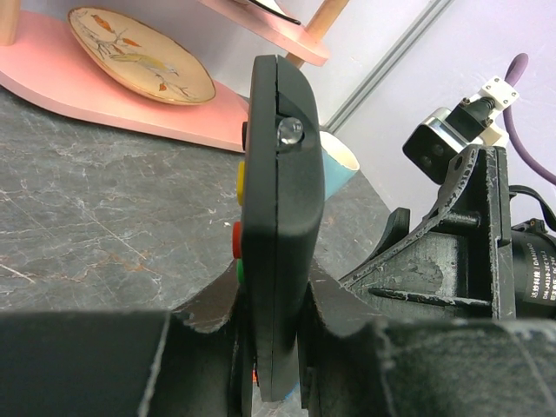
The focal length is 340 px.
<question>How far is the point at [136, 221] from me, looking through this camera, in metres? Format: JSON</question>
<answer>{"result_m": 0.340}</answer>
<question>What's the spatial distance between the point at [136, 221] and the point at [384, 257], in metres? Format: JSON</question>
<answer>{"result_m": 0.267}</answer>
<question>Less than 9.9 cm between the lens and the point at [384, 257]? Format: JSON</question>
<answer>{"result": false}</answer>
